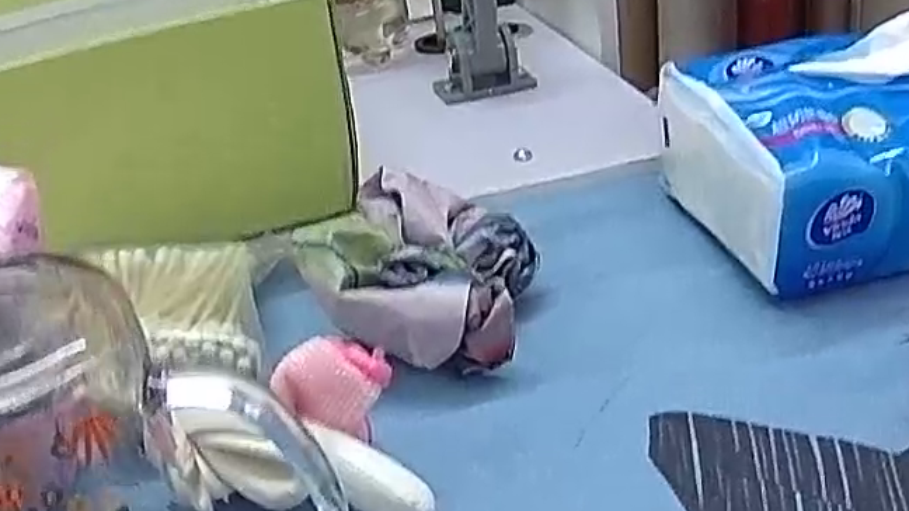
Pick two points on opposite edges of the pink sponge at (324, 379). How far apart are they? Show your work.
Real size: about 2.9 cm
Edges: (278, 364), (378, 398)
Size in pixels = sqrt((378 - 278)^2 + (398 - 364)^2) = 106 px
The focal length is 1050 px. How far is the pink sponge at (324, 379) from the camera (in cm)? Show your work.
Depth = focal length * real size / size in pixels = 1050 * 2.9 / 106 = 28.7 cm
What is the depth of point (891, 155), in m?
0.317
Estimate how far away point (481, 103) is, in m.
0.502
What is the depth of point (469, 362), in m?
0.332
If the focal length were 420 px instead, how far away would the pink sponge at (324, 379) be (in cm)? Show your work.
Depth = focal length * real size / size in pixels = 420 * 2.9 / 106 = 11.5 cm
